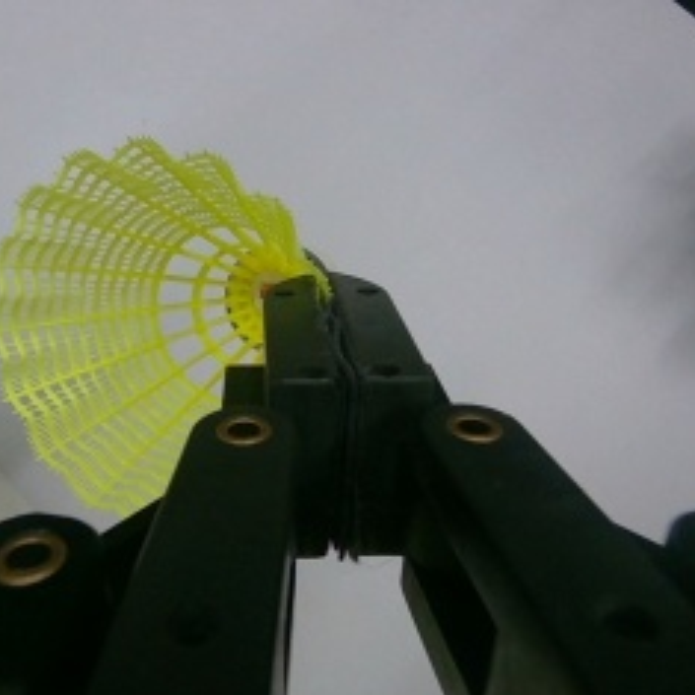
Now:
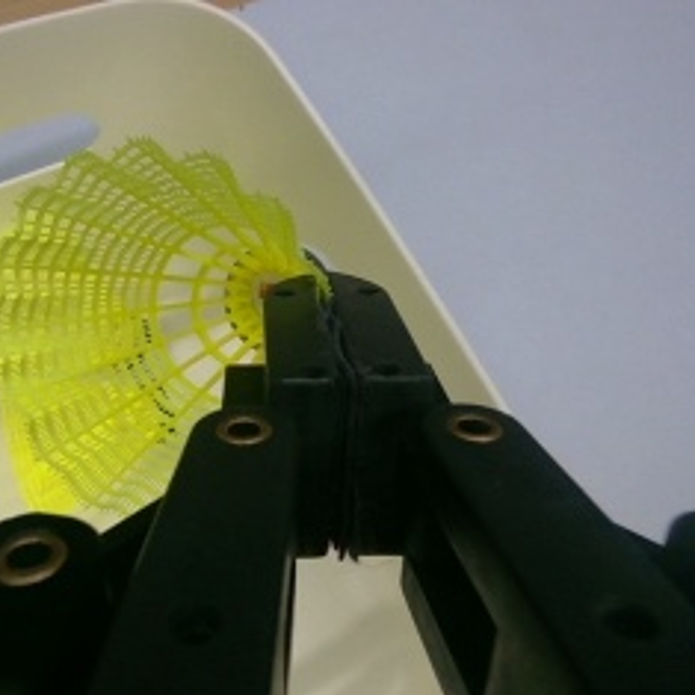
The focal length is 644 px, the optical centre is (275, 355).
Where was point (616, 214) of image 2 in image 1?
[350, 181]
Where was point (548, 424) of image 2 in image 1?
hidden
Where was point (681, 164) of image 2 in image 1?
[412, 108]
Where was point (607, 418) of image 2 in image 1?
hidden
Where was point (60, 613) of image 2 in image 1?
on the gripper
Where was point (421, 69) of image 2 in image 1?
[109, 70]
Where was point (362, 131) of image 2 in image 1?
[51, 159]
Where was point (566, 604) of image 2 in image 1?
on the gripper
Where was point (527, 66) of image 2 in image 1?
[229, 38]
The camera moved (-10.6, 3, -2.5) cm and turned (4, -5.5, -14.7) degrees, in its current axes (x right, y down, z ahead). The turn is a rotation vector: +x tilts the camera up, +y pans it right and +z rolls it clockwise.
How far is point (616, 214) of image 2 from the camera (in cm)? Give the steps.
In image 1: (350, 181)
Lens distortion: small
With the camera's turn undone = (350, 181) rotated by (-4, 5.5, 14.7) degrees = (448, 258)
Shift in x = 448 - 616 = -168 px
Pixels from centre = 448 - 275 = 173 px
Depth = (focal length * move right - pixels from centre * move ahead) / shift = (644 * (-10.6) - 173 * (-2.5)) / (-168) = (-6826.4 - (-432.5)) / (-168) = -6393.9 / (-168) = 38.1 cm
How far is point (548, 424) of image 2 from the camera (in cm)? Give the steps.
In image 1: hidden, so can't triangulate
Estimated depth: about 32.4 cm
